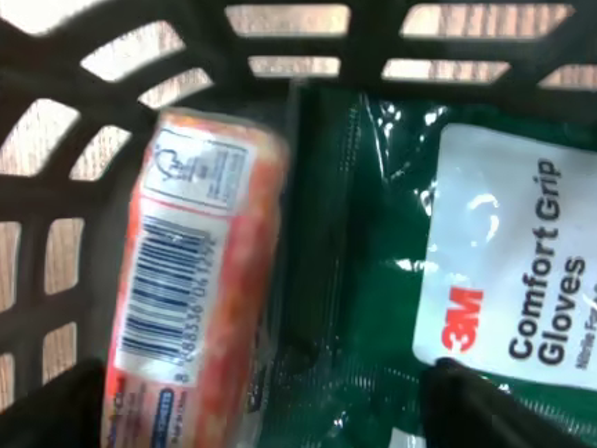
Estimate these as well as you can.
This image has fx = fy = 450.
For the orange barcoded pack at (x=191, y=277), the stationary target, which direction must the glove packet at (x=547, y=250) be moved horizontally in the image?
left
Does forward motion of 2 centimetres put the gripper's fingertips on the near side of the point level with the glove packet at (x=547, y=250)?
Yes.
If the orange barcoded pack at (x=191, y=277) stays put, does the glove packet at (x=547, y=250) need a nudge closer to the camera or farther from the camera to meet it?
closer
